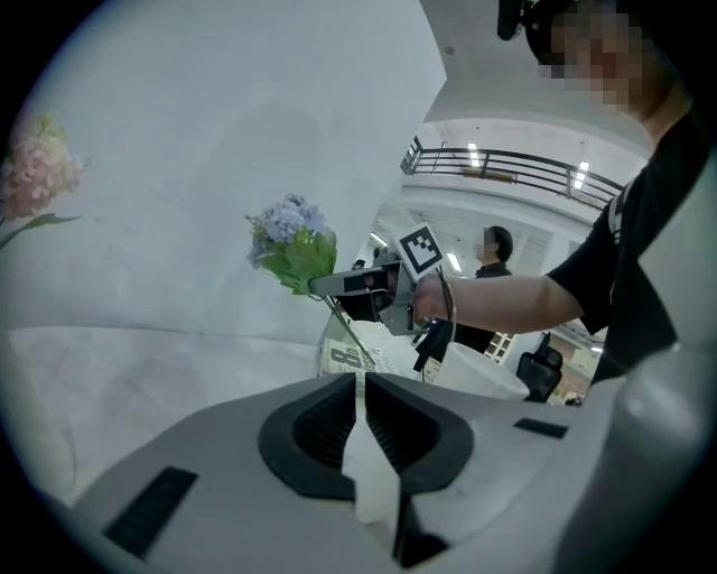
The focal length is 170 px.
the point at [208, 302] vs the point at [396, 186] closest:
The point at [208, 302]
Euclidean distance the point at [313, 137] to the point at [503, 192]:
254.9 cm
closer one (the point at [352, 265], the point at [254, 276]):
The point at [254, 276]
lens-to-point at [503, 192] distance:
160.8 cm
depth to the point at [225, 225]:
25.7 cm
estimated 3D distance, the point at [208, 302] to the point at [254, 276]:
11.3 cm
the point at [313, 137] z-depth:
28.8 cm
